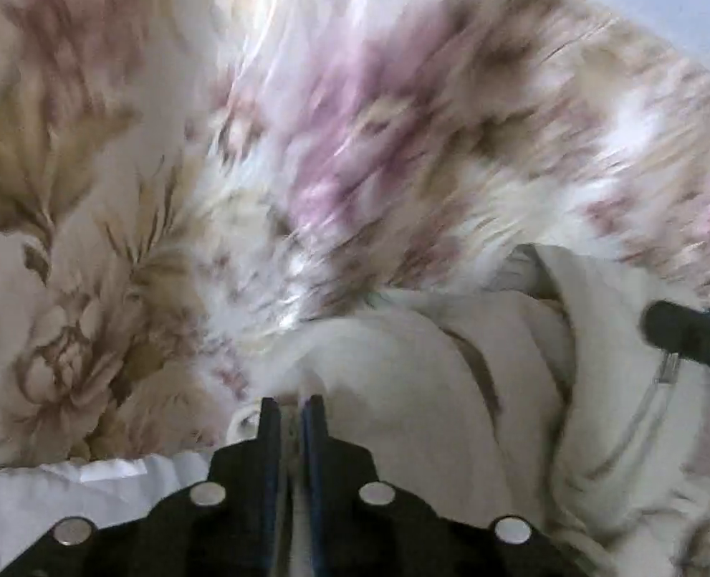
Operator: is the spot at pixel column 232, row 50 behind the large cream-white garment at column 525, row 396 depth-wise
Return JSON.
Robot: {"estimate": true}
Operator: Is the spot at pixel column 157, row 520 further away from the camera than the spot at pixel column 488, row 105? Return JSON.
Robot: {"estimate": false}
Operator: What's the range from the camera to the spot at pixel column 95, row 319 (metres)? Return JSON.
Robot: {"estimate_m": 0.235}
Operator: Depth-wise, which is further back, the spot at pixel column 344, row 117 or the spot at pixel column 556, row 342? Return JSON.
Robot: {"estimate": "spot at pixel column 344, row 117"}
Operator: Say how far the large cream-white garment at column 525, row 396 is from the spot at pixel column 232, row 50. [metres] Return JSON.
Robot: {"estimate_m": 0.193}
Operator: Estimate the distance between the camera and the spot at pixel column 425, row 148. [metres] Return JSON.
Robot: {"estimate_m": 0.202}
